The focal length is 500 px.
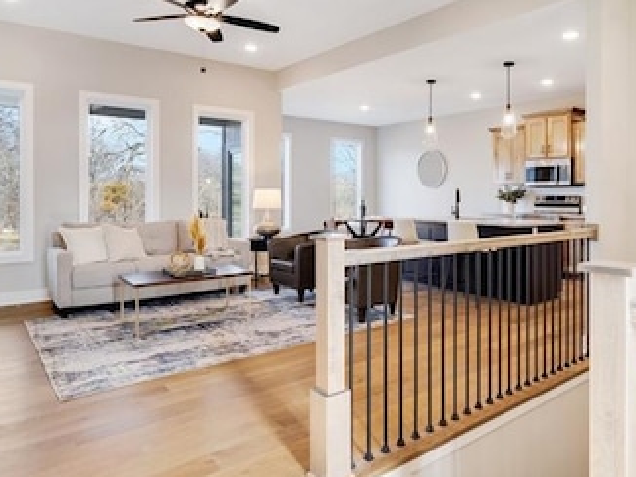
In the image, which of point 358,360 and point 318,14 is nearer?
point 358,360

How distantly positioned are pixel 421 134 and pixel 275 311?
571cm

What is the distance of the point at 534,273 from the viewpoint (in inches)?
186

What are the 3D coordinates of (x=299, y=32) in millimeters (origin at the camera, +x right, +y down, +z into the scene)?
(-169, -2271, 5321)

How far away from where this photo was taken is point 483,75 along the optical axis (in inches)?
235

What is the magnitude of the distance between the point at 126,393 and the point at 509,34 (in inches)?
164

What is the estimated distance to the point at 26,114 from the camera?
5.51m

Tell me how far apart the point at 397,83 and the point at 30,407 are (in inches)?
206

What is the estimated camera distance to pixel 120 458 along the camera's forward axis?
254cm

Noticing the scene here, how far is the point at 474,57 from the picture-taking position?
16.9 feet

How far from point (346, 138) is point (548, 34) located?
242 inches

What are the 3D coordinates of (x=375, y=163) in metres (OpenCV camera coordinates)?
(1.34, -1.67, 10.71)

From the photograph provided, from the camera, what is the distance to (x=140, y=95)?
20.0 feet

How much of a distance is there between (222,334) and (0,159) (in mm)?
3221

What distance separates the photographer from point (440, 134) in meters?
9.13

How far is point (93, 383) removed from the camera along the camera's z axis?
3436mm

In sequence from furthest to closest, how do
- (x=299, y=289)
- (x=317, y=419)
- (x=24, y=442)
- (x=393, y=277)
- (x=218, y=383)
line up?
(x=299, y=289)
(x=393, y=277)
(x=218, y=383)
(x=24, y=442)
(x=317, y=419)

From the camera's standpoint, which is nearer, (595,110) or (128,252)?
(595,110)

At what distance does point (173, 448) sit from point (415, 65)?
4.55m

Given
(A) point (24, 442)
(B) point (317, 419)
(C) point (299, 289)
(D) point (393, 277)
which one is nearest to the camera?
(B) point (317, 419)

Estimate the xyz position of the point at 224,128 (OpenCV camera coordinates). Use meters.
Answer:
(-1.30, -1.65, 7.40)

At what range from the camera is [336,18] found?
485cm

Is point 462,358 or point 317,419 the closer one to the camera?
point 317,419
